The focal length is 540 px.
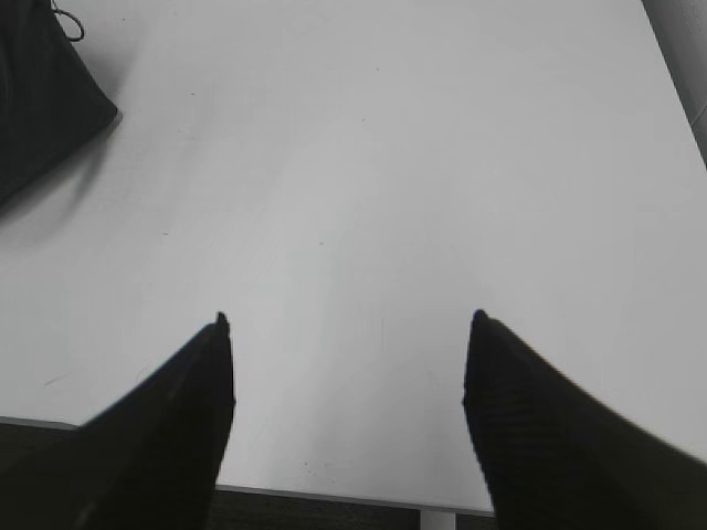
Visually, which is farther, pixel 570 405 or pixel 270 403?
pixel 270 403

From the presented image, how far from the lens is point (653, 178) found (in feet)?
1.478

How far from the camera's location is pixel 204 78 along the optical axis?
19.57 inches

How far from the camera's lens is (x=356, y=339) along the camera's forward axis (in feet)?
1.171

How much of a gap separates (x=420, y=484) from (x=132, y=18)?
502 millimetres

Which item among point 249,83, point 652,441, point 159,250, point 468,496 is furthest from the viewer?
point 249,83

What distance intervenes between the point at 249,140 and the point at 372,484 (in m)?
0.285

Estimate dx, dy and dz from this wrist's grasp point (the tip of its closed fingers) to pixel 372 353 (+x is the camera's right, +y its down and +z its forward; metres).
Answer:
(0.012, 0.045, 0.231)

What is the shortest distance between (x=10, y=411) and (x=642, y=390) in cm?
38.5

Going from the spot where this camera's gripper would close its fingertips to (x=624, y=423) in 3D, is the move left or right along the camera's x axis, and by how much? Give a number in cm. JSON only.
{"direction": "right", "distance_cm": 4.0}

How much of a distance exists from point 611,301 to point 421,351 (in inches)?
5.57

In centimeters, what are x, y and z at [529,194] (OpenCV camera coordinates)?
(13.9, -4.0, 43.4)

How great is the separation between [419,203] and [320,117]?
4.88 inches

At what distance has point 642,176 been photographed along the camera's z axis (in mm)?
451

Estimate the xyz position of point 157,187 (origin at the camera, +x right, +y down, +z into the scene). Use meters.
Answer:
(-0.154, -0.045, 0.423)

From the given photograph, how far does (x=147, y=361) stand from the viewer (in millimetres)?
342

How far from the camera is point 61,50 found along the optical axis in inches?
14.96

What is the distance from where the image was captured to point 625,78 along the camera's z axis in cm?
52.2

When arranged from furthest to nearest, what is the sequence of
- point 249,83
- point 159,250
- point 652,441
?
1. point 249,83
2. point 159,250
3. point 652,441

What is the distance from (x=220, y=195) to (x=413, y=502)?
25.6 centimetres

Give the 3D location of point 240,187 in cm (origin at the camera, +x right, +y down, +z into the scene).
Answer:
(-9.1, -4.5, 42.6)

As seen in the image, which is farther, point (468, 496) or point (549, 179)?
point (549, 179)

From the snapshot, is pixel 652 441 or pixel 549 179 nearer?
pixel 652 441

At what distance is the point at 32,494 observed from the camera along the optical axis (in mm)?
62

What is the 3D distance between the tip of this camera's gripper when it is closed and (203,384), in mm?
36

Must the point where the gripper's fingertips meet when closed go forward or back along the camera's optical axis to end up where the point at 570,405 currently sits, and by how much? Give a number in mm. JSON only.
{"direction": "back", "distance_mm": 38}

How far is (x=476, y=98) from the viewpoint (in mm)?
498
